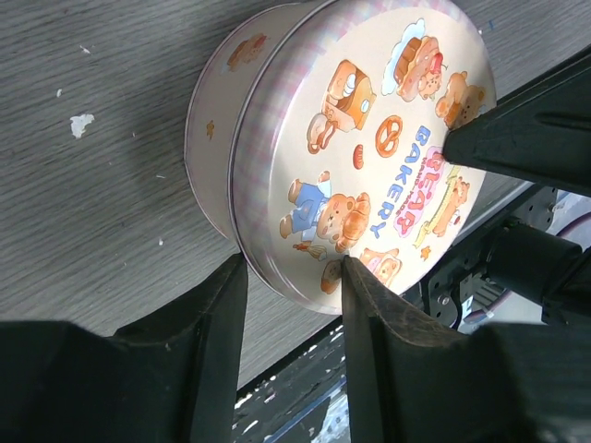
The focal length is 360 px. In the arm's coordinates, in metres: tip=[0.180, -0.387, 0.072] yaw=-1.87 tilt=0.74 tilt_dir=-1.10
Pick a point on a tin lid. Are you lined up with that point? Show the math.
Tin lid: at (339, 173)
Where the gripper would land if lowered straight down: (290, 264)
Error right in the image ~ 0.010 m
Error up in the image ~ 0.041 m
Image right, in the arm's axes = (cos(yaw), sin(yaw)) = (cos(-1.87), sin(-1.87)) = (-0.295, -0.956)
Image up, in the arm's axes = (-sin(yaw), cos(yaw)) = (0.956, -0.295)
Move = error right * image right + error up * image up = 0.010 * (-0.295, -0.956) + 0.041 * (0.956, -0.295) = (0.036, -0.022) m
Goal = tip + move = (0.180, -0.387) + (0.036, -0.022) = (0.216, -0.409) m
Length of the move = sqrt(0.036**2 + (-0.022)**2) = 0.042 m
Lined up (within 0.02 m)? 0.042 >= 0.02, so no
